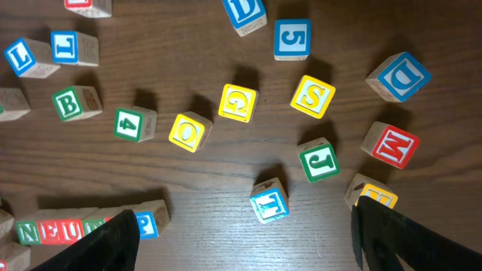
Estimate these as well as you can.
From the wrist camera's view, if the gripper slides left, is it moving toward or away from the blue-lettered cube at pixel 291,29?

away from

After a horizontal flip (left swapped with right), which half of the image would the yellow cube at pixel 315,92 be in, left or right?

left

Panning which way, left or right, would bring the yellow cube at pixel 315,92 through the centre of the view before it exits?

right

